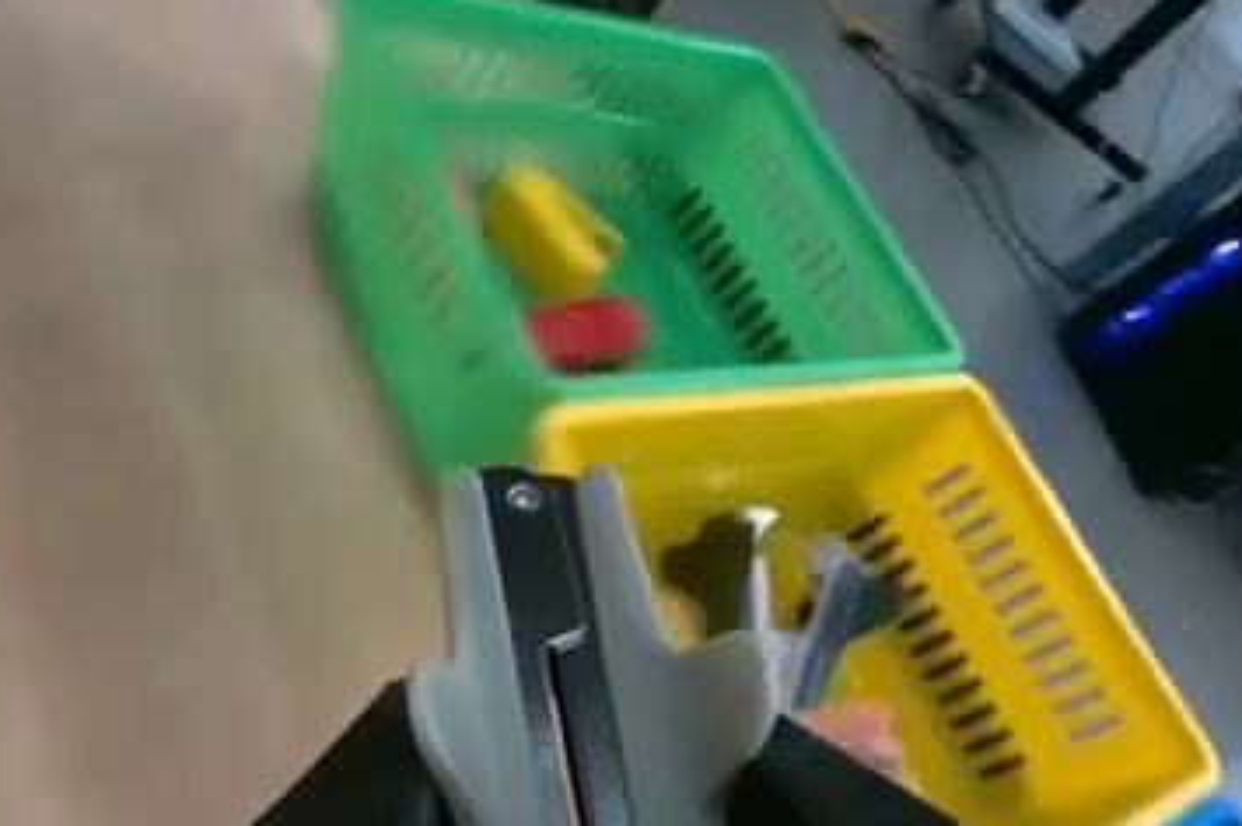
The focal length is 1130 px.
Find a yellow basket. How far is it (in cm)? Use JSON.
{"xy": [1058, 747], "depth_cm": 27.6}
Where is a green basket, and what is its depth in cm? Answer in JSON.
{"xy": [481, 78], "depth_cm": 28.2}
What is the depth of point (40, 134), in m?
0.25
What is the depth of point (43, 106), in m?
0.26
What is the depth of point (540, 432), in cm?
20.4
